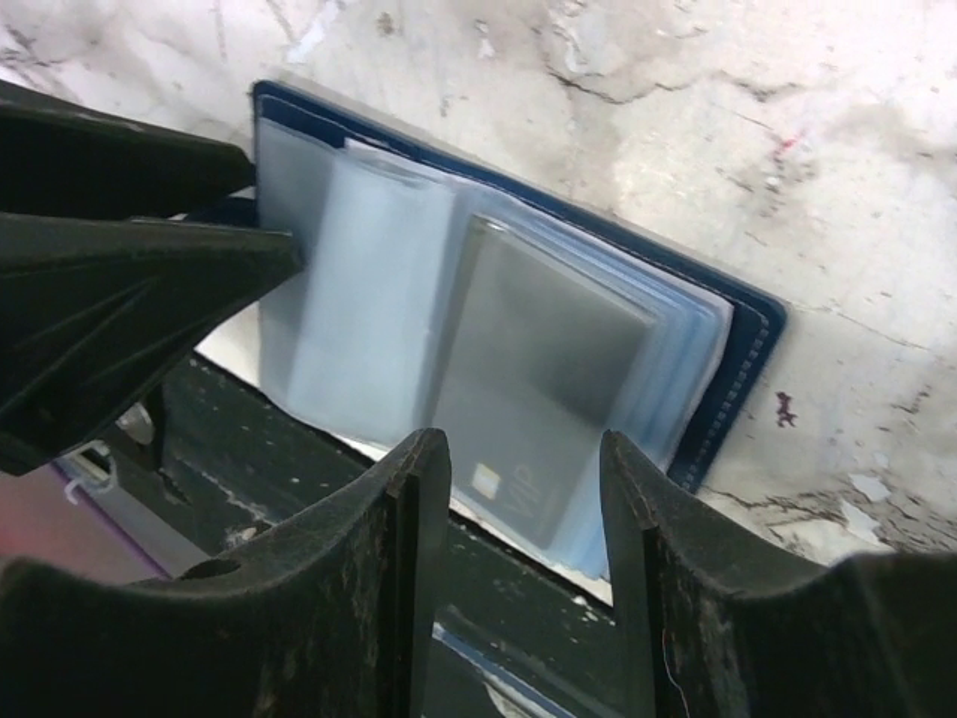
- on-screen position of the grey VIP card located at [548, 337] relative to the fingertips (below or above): above
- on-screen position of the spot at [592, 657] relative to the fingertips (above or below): below
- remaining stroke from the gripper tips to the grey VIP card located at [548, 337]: 3.1 cm
